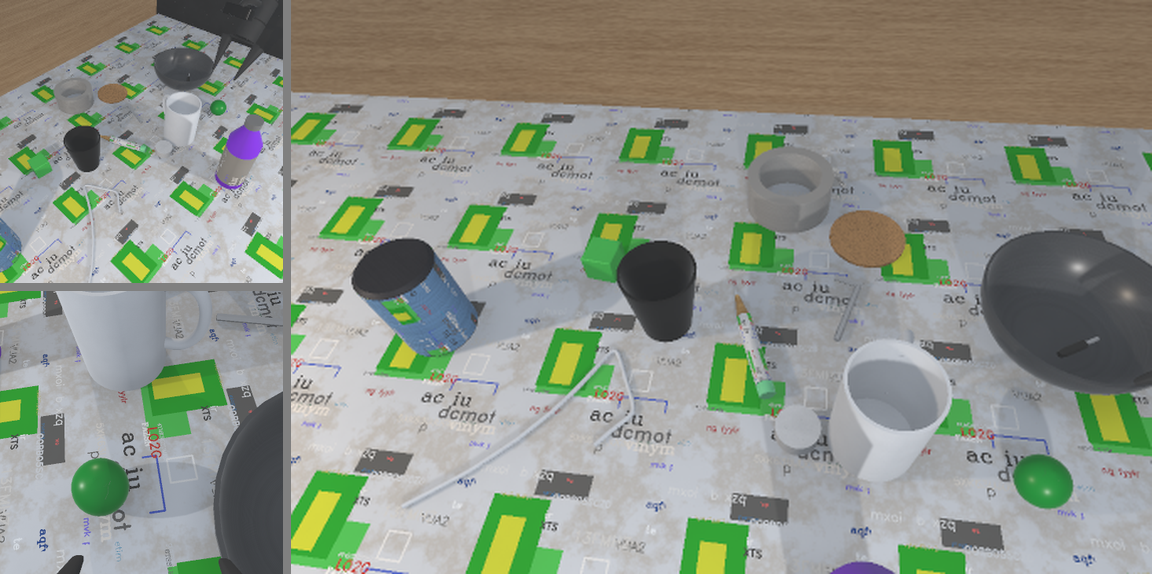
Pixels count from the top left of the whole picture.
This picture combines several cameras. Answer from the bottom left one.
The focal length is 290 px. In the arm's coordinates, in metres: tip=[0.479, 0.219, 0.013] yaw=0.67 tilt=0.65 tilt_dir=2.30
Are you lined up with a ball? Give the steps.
Ball: at (100, 487)
Going straight down, the gripper lands at: (156, 559)
Offset right in the picture ~ -0.036 m
Offset up in the picture ~ 0.044 m
Picture right, in the arm's axes = (cos(yaw), sin(yaw)) = (cos(0.67), sin(0.67)) = (0.784, 0.621)
Picture up, in the arm's axes = (-sin(yaw), cos(yaw)) = (-0.621, 0.784)
Move = offset right * picture right + offset up * picture up = -0.036 * (0.784, 0.621) + 0.044 * (-0.621, 0.784) = (-0.056, 0.012) m
Goal = tip + move = (0.479, 0.219) + (-0.056, 0.012) = (0.423, 0.231) m
Length of the move = sqrt((-0.056)**2 + 0.012**2) = 0.057 m
Lined up (within 0.02 m)? 0.057 >= 0.02, so no
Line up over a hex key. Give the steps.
Hex key: at (264, 320)
Going straight down, the gripper lands at: (156, 559)
Offset right in the picture ~ 0.109 m
Offset up in the picture ~ 0.224 m
Picture right, in the arm's axes = (cos(yaw), sin(yaw)) = (cos(0.67), sin(0.67)) = (0.784, 0.621)
Picture up, in the arm's axes = (-sin(yaw), cos(yaw)) = (-0.621, 0.784)
Move = offset right * picture right + offset up * picture up = 0.109 * (0.784, 0.621) + 0.224 * (-0.621, 0.784) = (-0.054, 0.243) m
Goal = tip + move = (0.479, 0.219) + (-0.054, 0.243) = (0.425, 0.462) m
Length of the move = sqrt((-0.054)**2 + 0.243**2) = 0.249 m
Lined up already (within 0.02 m)? 0.249 >= 0.02, so no
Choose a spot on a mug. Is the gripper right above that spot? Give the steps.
Mug: at (126, 333)
Going straight down, the gripper lands at: (156, 559)
Offset right in the picture ~ -0.019 m
Offset up in the picture ~ 0.148 m
Picture right, in the arm's axes = (cos(yaw), sin(yaw)) = (cos(0.67), sin(0.67)) = (0.784, 0.621)
Picture up, in the arm's axes = (-sin(yaw), cos(yaw)) = (-0.621, 0.784)
Move = offset right * picture right + offset up * picture up = -0.019 * (0.784, 0.621) + 0.148 * (-0.621, 0.784) = (-0.107, 0.104) m
Goal = tip + move = (0.479, 0.219) + (-0.107, 0.104) = (0.372, 0.323) m
Length of the move = sqrt((-0.107)**2 + 0.104**2) = 0.149 m
Lined up (within 0.02 m)? 0.149 >= 0.02, so no
